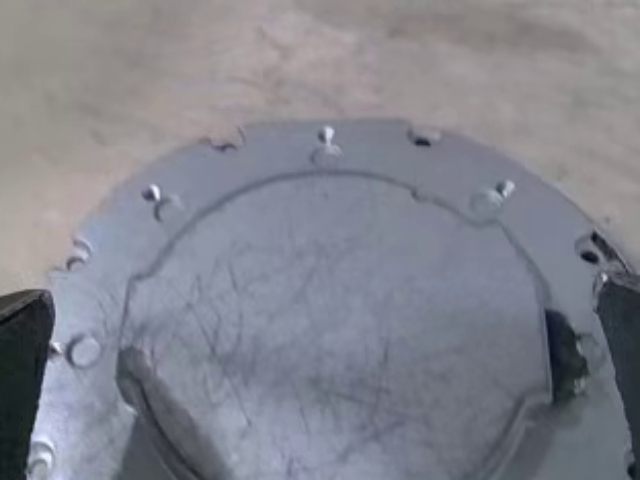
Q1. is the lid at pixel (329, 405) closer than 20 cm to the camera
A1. Yes.

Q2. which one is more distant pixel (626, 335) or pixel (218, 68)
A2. Pixel (218, 68).

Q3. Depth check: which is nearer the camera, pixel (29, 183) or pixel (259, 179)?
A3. Pixel (259, 179).

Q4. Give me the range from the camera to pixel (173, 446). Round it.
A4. 10 cm.

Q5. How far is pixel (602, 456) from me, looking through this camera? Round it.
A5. 10 cm.

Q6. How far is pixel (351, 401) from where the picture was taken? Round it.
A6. 10 cm.

